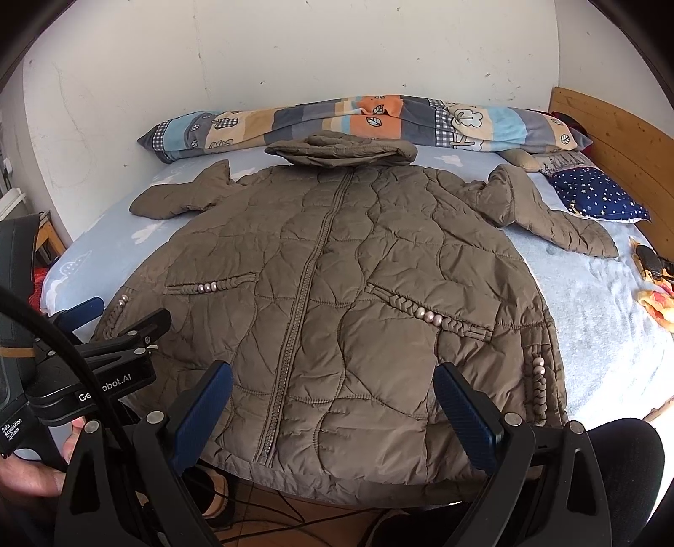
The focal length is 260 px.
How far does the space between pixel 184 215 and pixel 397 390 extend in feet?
1.773

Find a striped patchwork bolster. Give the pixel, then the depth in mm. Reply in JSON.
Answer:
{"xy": [358, 122], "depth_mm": 730}

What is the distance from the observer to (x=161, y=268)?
30.3cm

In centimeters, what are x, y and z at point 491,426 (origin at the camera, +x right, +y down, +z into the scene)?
(5.1, 4.4, 6.4)

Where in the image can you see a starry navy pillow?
(594, 198)

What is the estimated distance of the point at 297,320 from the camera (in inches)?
9.86

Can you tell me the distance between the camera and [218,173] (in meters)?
0.465

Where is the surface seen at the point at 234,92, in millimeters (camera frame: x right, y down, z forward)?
(-545, -1092, 1045)

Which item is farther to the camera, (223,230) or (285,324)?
(223,230)

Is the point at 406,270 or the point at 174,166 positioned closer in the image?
the point at 406,270

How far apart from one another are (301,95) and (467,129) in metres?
0.866

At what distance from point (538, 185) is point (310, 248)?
711 millimetres

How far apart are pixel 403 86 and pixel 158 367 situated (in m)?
1.381

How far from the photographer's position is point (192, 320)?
26.1cm

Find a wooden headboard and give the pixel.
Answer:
(611, 131)

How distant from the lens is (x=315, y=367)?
222 mm

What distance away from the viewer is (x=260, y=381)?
21.8cm

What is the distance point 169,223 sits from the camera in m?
0.481

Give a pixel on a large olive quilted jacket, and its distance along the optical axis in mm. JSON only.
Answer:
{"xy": [337, 286], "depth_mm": 268}

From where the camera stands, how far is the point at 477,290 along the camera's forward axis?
240 millimetres

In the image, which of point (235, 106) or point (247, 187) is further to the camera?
point (235, 106)
